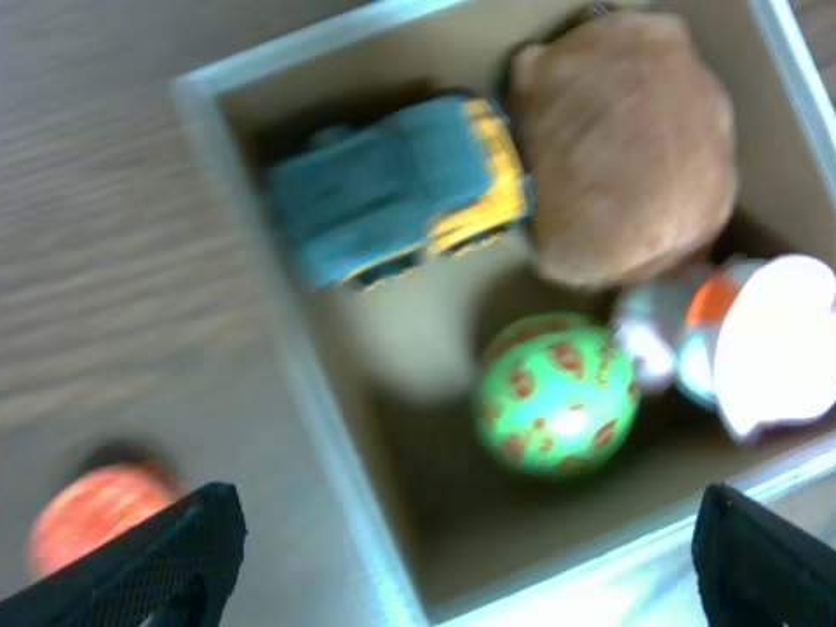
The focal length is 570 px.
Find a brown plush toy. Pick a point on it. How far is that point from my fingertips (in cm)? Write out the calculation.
Where the fingertips would meet: pixel (453, 515), depth ≈ 9.5 cm
Brown plush toy: pixel (622, 110), depth ≈ 18.8 cm
Ahead = object depth - fingertip depth = 18.8 - 9.5 = 9.3 cm
Right of the fingertips ≈ 5.5 cm
Down from the fingertips ≈ -10.2 cm
Straight-line distance = √(ahead² + right² + down²) = √(9.3² + 5.5² + (-10.2)²) = 14.9 cm
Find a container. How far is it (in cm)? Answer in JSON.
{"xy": [476, 539], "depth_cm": 22.4}
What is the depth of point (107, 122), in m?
0.262
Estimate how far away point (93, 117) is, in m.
0.261
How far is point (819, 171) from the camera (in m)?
0.181
